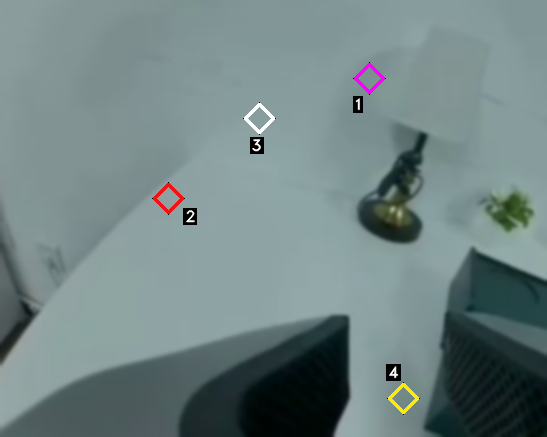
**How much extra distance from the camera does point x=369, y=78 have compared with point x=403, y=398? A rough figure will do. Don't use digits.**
Twenty-two centimetres.

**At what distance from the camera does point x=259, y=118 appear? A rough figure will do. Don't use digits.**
Fifty-seven centimetres.

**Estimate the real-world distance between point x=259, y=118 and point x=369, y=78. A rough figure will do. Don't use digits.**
Twenty-three centimetres.

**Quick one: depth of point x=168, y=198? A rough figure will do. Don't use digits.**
Fifty-one centimetres.

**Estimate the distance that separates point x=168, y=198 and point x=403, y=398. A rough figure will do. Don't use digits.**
Forty-four centimetres.

